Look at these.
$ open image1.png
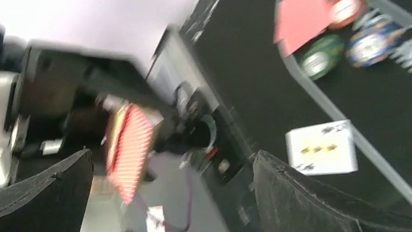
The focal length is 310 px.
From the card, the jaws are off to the left as seen in the photo.
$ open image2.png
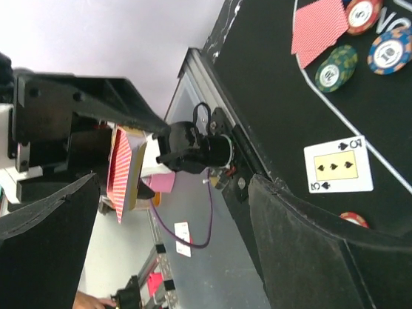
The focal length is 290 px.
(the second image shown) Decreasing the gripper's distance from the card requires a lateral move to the right.
